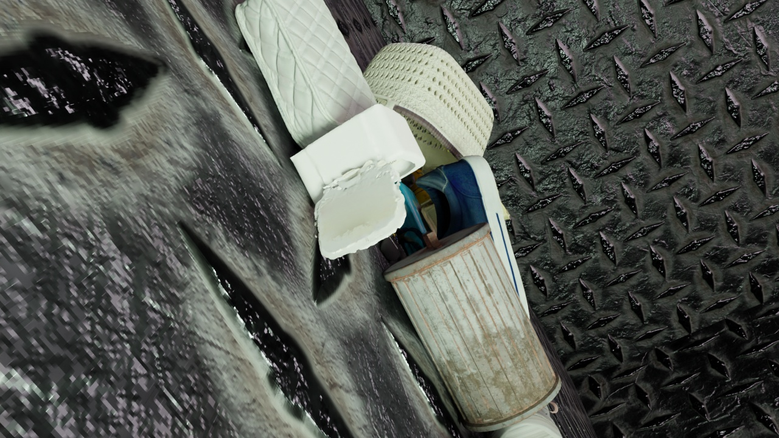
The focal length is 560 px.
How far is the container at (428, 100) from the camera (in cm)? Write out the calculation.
Opposite edges: (394, 43), (470, 155)
True size ≈ 21.1 cm
Apparent size = √((470 - 394)² + (155 - 43)²) = 135 px
Distance = focal length · true size / apparent size = 560 · 21.1 / 135 = 87.5 cm
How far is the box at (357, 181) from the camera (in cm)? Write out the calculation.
Opposite edges: (314, 216), (425, 158)
True size ≈ 11.6 cm
Apparent size = √((425 - 314)² + (216 - 158)²) = 125 px
Distance = focal length · true size / apparent size = 560 · 11.6 / 125 = 52.0 cm
